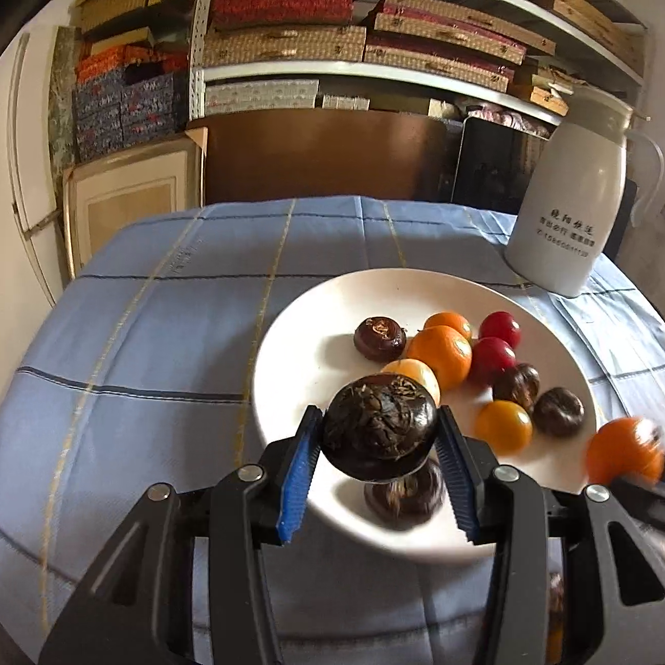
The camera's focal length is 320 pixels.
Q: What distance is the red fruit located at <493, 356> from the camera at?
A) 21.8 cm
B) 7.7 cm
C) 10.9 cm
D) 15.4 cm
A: A
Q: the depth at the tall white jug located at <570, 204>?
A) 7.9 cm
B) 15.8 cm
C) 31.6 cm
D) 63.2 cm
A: C
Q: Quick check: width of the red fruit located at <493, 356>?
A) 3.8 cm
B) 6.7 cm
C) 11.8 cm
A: A
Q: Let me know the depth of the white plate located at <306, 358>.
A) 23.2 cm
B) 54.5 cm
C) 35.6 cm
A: A
